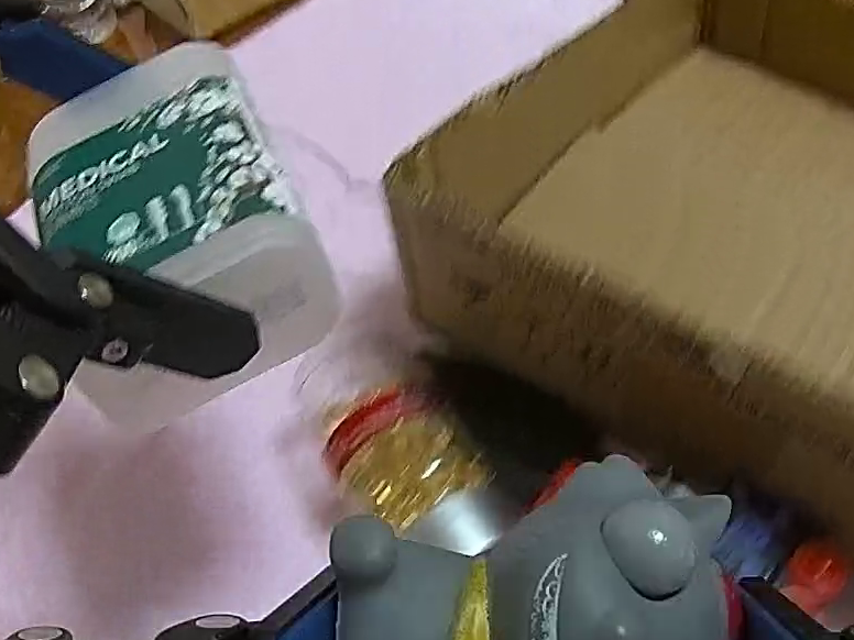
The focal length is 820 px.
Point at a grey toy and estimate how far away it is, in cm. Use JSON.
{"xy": [584, 632], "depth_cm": 10.8}
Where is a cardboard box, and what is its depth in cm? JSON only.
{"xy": [810, 250], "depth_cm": 32.9}
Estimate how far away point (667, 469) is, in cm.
28.4
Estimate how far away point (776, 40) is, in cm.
39.1
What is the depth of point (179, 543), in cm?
27.1
